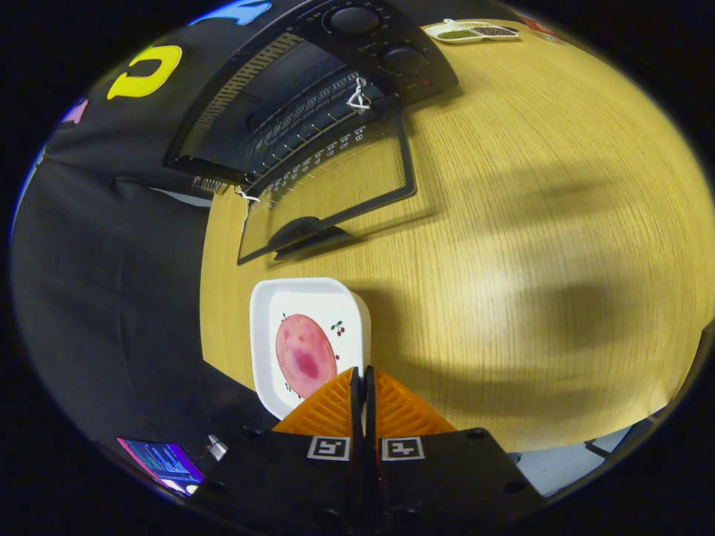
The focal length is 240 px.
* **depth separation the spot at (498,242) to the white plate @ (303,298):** 6.0 cm
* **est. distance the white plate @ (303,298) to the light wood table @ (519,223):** 18.1 cm
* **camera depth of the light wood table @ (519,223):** 13.5 cm
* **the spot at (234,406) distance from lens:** 84.0 cm
